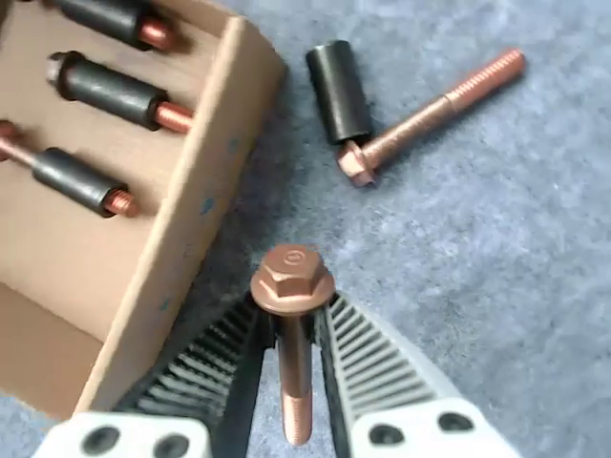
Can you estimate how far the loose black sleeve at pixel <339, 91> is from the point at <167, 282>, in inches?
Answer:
Around 3.7 in.
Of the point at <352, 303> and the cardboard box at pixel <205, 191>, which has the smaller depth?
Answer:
The point at <352, 303> sits closer.
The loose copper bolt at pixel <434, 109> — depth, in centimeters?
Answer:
It's 15.7 cm away.
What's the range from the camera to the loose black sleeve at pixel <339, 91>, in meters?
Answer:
Estimated at 0.157 m.
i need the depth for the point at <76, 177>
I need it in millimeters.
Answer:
Looks like 177 mm.
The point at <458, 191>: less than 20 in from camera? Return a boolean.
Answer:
true
